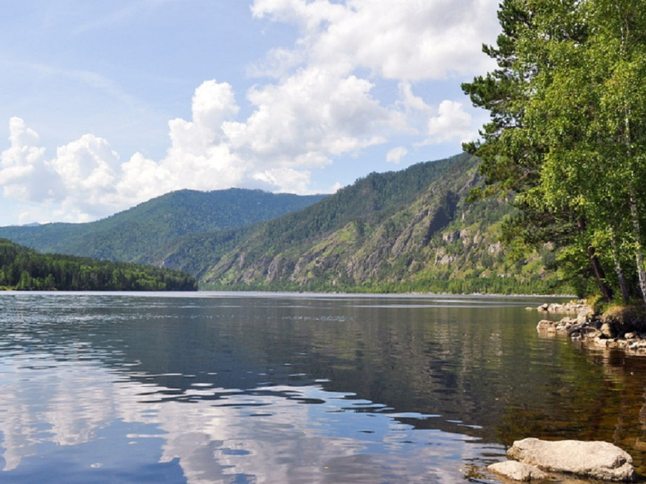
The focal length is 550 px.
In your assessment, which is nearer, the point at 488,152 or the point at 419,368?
the point at 419,368

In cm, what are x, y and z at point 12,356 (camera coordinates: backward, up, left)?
(-3962, -826, 2227)

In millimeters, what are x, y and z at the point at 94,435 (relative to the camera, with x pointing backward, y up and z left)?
(-18944, -6673, 7882)

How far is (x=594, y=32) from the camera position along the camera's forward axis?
47058mm

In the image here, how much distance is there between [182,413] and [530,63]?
44448 millimetres

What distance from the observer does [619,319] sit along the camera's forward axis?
50.4 metres

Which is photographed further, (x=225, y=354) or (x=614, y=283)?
(x=614, y=283)

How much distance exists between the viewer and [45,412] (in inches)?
881

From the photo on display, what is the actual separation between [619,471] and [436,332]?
50.6 meters

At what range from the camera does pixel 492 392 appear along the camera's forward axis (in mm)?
26828

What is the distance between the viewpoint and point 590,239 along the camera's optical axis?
46629mm

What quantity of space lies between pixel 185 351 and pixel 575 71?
1466 inches

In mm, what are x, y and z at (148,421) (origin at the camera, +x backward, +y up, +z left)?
(-20866, -6810, 6632)

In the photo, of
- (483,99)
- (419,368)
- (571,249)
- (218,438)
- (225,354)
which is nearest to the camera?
(218,438)

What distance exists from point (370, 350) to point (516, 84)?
31.6 meters

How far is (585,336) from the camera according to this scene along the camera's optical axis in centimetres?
5539

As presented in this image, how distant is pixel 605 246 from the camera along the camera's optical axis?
146ft

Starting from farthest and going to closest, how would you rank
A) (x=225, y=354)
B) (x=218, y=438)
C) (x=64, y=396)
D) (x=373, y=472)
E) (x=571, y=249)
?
(x=571, y=249)
(x=225, y=354)
(x=64, y=396)
(x=218, y=438)
(x=373, y=472)

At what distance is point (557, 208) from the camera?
1898 inches

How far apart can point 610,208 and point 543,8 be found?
21432 millimetres

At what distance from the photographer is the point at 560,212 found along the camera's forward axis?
55.9m

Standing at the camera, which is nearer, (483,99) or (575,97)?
(575,97)

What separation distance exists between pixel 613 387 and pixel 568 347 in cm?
2042
